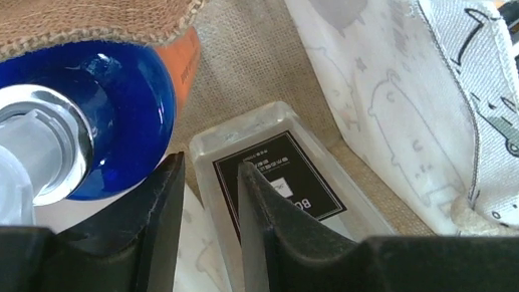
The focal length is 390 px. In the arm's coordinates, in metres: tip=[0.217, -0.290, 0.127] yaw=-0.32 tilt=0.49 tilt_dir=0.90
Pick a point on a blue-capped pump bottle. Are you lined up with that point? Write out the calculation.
Blue-capped pump bottle: at (99, 107)
Spot straight below the gripper: (180, 74)
Gap right in the image ≈ -0.038 m
Gap up in the image ≈ 0.025 m (measured parallel to the ground, though from here the point appears below the landing spot)
Image right, in the arm's axes = (cos(yaw), sin(yaw)) = (cos(-0.32), sin(-0.32)) = (0.949, -0.315)
Image up, in the arm's axes = (-sin(yaw), cos(yaw)) = (0.315, 0.949)
Move = gap right × image right + gap up × image up = -0.038 × (0.949, -0.315) + 0.025 × (0.315, 0.949) = (-0.028, 0.036) m
Target = tip + move = (0.217, -0.290) + (-0.028, 0.036) = (0.189, -0.254) m
Length of the move = √((-0.028)² + 0.036²) = 0.046 m
Lined up (within 0.02 m)? 0.046 ≥ 0.02, so no
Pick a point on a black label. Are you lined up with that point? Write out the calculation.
Black label: at (285, 173)
Spot straight below the gripper: (180, 74)
Gap right in the image ≈ 0.049 m
Gap up in the image ≈ -0.036 m
Image right, in the arm's axes = (cos(yaw), sin(yaw)) = (cos(-0.32), sin(-0.32)) = (0.949, -0.315)
Image up, in the arm's axes = (-sin(yaw), cos(yaw)) = (0.315, 0.949)
Move = gap right × image right + gap up × image up = 0.049 × (0.949, -0.315) + (-0.036) × (0.315, 0.949) = (0.035, -0.050) m
Target = tip + move = (0.217, -0.290) + (0.035, -0.050) = (0.252, -0.340) m
Length of the move = √(0.035² + (-0.050)²) = 0.061 m
Lined up (within 0.02 m)? 0.061 ≥ 0.02, so no
